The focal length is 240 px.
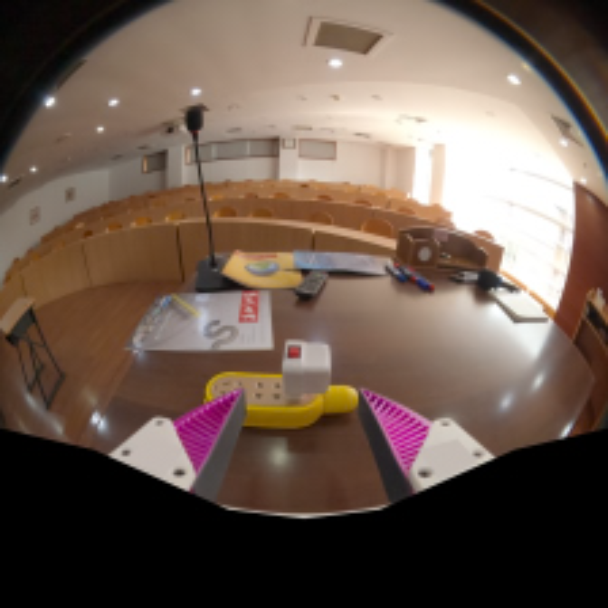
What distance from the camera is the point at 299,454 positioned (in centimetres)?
22.2

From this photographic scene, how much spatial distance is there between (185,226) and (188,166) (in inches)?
218.01

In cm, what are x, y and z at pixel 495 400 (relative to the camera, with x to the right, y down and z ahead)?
(31.0, 15.8, 26.1)

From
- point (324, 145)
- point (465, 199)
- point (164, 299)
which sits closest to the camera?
point (164, 299)

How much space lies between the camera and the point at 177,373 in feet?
1.032

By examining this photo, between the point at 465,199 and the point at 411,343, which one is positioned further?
the point at 465,199

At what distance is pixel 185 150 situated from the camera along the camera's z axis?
5.697 meters

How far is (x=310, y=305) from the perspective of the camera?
51.6 centimetres

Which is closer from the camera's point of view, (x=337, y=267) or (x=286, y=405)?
(x=286, y=405)

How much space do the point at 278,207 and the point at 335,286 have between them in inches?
117.67

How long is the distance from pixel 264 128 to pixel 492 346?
611.2 cm

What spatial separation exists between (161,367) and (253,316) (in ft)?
0.683

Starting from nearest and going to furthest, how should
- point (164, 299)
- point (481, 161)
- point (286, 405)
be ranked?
1. point (286, 405)
2. point (164, 299)
3. point (481, 161)

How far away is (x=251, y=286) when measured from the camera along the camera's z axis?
569 millimetres

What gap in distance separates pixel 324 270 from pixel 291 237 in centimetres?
154.9

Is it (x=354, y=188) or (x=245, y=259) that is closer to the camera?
(x=245, y=259)

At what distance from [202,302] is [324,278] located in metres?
0.306

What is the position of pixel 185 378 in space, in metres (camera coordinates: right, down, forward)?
(-0.175, 0.111, 0.307)

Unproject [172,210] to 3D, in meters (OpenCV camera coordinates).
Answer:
(-2.280, -1.601, 3.414)

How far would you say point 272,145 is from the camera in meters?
6.033

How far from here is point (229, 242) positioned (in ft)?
7.947

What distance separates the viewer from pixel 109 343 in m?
1.552

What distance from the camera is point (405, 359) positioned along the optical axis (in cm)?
36.7
